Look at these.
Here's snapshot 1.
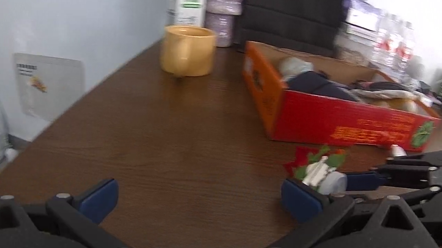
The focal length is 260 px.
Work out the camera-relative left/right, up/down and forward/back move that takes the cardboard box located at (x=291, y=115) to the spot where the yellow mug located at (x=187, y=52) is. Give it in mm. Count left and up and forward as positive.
127, 102, 110
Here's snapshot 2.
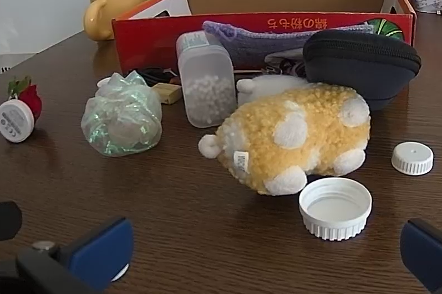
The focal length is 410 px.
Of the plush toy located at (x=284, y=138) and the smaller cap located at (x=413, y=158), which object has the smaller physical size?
smaller cap
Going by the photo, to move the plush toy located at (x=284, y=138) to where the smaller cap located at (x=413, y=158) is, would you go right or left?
right
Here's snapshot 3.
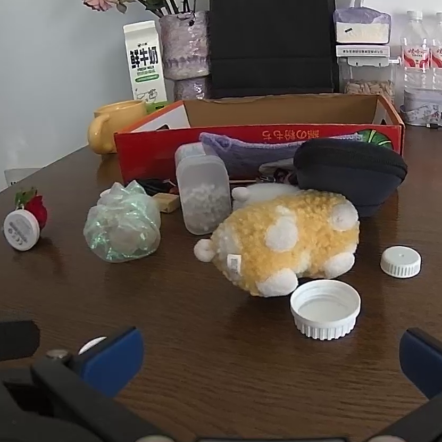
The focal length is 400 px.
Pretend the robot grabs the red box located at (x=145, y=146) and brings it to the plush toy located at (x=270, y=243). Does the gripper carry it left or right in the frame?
right
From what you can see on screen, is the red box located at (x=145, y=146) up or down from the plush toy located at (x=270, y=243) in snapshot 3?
up
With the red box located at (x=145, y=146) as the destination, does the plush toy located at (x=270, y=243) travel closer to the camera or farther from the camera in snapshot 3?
farther
